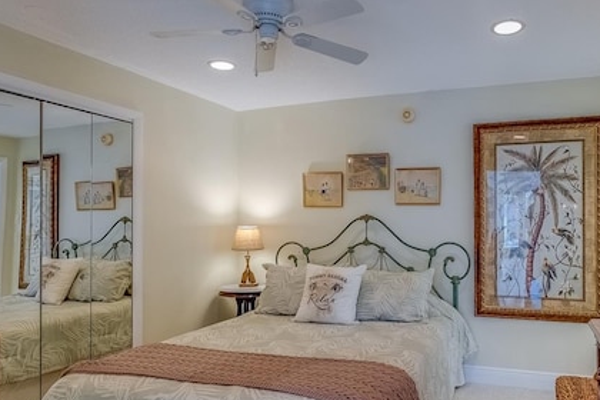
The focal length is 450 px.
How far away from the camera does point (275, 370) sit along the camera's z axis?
210cm

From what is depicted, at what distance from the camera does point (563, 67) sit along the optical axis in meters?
3.12

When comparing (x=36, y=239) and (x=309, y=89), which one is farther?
(x=309, y=89)

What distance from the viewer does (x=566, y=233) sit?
3.28 meters

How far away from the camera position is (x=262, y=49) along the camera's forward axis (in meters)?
2.29

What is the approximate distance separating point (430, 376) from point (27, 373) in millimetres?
2393

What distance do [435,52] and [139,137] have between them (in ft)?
7.32

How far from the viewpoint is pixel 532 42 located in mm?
2686

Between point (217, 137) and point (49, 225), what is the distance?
1723 millimetres

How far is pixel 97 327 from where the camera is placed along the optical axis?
3331 mm

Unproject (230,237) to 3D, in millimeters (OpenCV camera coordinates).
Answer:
(-657, 375, 4569)

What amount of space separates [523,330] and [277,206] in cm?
245

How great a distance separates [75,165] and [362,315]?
220 centimetres

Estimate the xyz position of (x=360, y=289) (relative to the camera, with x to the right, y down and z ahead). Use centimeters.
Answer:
(46, 67, 335)

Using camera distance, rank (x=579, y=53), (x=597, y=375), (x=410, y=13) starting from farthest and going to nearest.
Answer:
(x=579, y=53)
(x=410, y=13)
(x=597, y=375)

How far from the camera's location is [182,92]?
13.1 ft

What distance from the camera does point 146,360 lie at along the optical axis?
91.6 inches

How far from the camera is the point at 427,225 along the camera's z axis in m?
3.77

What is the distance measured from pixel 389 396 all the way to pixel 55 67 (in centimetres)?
274

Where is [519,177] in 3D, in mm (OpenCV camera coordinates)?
(1759, -178, 3438)

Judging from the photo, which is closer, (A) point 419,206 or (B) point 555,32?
(B) point 555,32

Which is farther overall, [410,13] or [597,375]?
[410,13]

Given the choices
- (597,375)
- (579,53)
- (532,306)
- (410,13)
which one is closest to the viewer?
(597,375)
